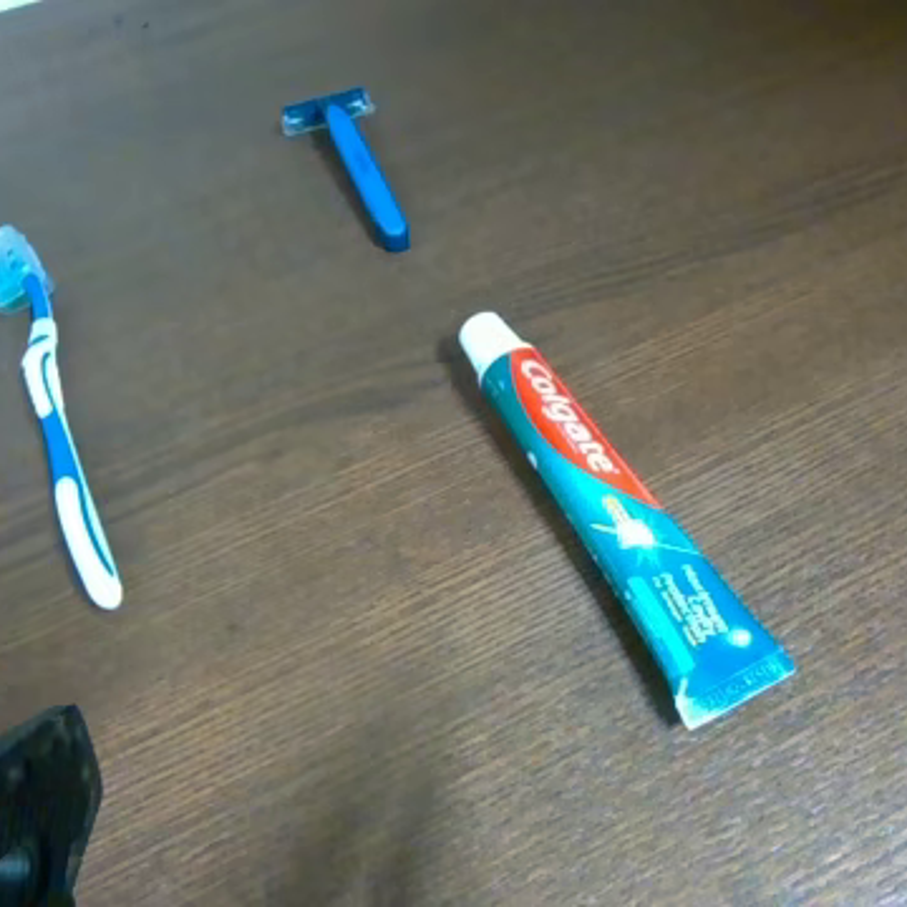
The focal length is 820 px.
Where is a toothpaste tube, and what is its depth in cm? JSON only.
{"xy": [719, 653], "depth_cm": 20.9}
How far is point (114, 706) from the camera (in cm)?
21.9
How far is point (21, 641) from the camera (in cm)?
23.3
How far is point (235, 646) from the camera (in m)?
0.228
